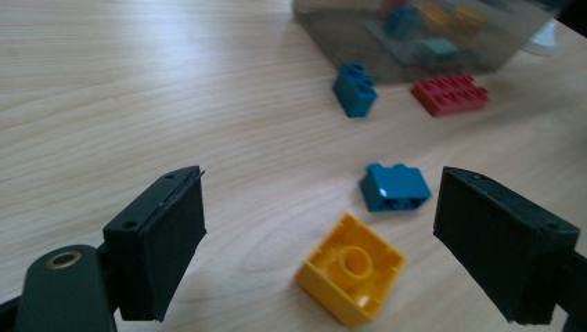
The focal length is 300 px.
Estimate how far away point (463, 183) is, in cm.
7.5
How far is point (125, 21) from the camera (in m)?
0.211
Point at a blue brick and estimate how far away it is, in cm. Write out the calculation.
Position in the image: (355, 93)
Endpoints: (341, 67), (367, 111)
Span in the image = √((367 - 341)² + (111 - 67)²) = 51 px
True span ≈ 3.5 cm
Distance from the camera = focal length × true span / span in the image = 300 × 3.5 / 51 = 20.6 cm
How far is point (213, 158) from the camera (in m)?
0.158
